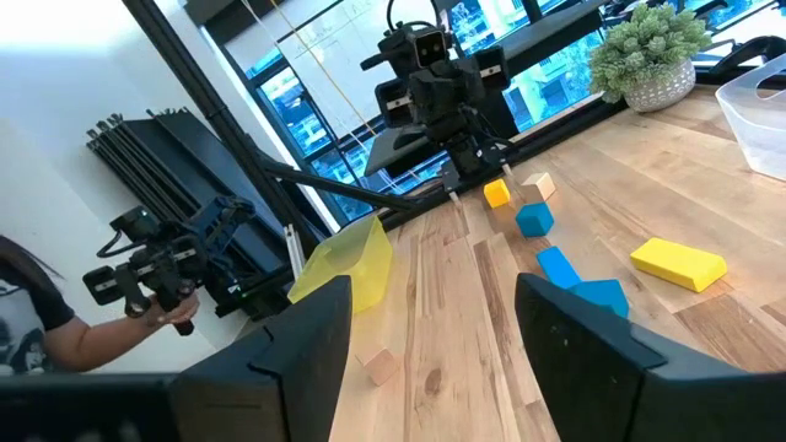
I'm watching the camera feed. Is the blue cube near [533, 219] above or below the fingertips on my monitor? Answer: In the shot, the blue cube near [533, 219] is above the fingertips.
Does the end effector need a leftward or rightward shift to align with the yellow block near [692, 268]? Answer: Right for the yellow block near [692, 268].
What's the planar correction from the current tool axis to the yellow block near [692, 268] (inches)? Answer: Move 8.2 inches to the right and 3.2 inches down.
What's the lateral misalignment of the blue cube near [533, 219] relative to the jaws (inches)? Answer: My estimate is 5.7 inches to the right.
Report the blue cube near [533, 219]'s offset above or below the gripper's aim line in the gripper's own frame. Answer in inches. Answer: For the arm to point straight at the blue cube near [533, 219], its up/down shift in the gripper frame is 4.1 inches down.
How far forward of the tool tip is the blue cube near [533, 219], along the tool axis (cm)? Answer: Approx. 34.5 centimeters.
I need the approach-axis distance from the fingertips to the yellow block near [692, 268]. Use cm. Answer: About 17.1 centimeters, forward only.
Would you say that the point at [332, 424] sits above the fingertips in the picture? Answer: No.
